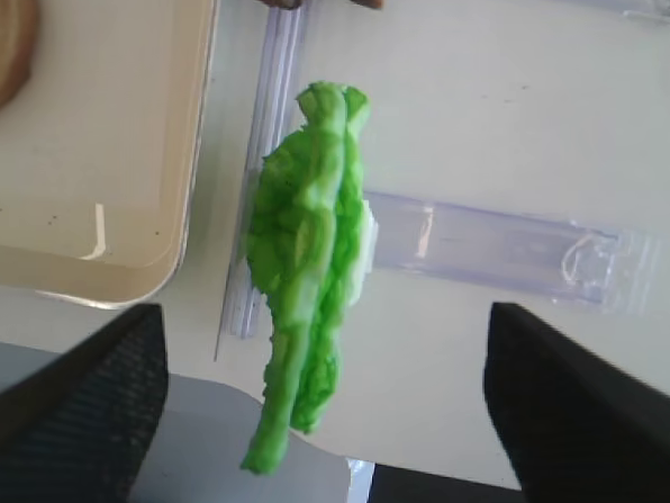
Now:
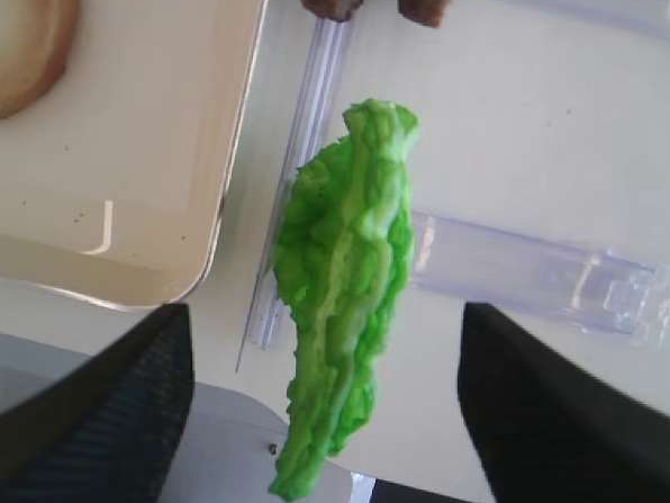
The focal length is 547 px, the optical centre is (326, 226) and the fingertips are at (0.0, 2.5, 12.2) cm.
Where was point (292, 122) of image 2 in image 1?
[253, 112]
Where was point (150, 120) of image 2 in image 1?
[115, 119]
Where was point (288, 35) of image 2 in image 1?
[244, 27]
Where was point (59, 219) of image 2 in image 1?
[35, 223]
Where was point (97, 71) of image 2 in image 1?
[61, 73]
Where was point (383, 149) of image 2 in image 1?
[324, 123]
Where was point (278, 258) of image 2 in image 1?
[250, 247]
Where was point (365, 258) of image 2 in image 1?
[316, 230]
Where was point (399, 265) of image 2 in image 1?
[350, 235]
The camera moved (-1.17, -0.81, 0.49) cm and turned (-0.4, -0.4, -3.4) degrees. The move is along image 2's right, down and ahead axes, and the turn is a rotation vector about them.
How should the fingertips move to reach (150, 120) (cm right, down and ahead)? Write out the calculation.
Same point in image 1: (115, 119)
Lens distortion: small
Corrected for the turn = (115, 119) rotated by (0.4, 0.4, 3.4) degrees = (126, 103)
Parallax in x = 126 - 150 = -24 px
Pixels from centre = 126 - 326 = -200 px
Depth = (focal length * move right - pixels from centre * move ahead) / parallax = (547 * (-1.17) - (-200) * 0.49) / (-24) = (-639.99 - (-98)) / (-24) = -541.99 / (-24) = 22.6 cm
Right of the camera = (x - centre x) * depth / focal length = (150 - 326) * 22.6 / 547 = -7.3 cm
Down from the camera = (y - centre y) * depth / focal length = (120 - 226) * 22.6 / 547 = -4.4 cm
Offset = (right, down, depth) - fingertips = (-7.3, -4.4, 22.6) - (0.0, 2.5, 12.2) = (-7.3, -6.9, 10.4) cm
Between the fingers? no
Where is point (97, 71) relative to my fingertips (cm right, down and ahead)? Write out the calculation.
Same point in image 1: (61, 73)
Lens distortion: small
Corrected for the turn = (61, 73) rotated by (0.4, 0.4, 3.4) degrees = (75, 54)
Parallax in x = 75 - 97 = -22 px
Pixels from centre = 75 - 326 = -251 px
Depth = (focal length * move right - pixels from centre * move ahead) / parallax = (547 * (-1.17) - (-251) * 0.49) / (-22) = (-639.99 - (-122.99)) / (-22) = -517 / (-22) = 23.5 cm
Right of the camera = (x - centre x) * depth / focal length = (97 - 326) * 23.5 / 547 = -9.8 cm
Down from the camera = (y - centre y) * depth / focal length = (71 - 226) * 23.5 / 547 = -6.7 cm
Offset = (right, down, depth) - fingertips = (-9.8, -6.7, 23.5) - (0.0, 2.5, 12.2) = (-9.8, -9.2, 11.3) cm
Between the fingers? no
